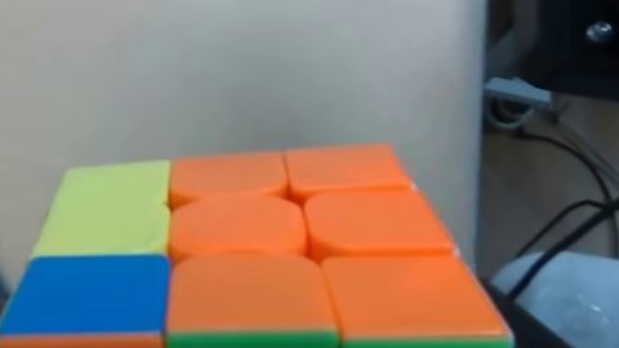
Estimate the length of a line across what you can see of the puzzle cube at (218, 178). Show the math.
Actual size ~ 1.7 cm
Edges: (169, 184), (285, 172)
Size in pixels = sqrt((285 - 169)**2 + (184 - 172)**2) = 117 px
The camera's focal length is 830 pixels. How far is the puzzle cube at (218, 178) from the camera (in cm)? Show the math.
Distance = focal length * actual size / size in pixels = 830 * 1.7 / 117 = 12.1 cm
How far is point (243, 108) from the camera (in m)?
0.376
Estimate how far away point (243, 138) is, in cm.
37.1
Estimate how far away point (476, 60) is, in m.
0.394
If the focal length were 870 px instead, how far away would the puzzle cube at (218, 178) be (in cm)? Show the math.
Distance = focal length * actual size / size in pixels = 870 * 1.7 / 117 = 12.6 cm
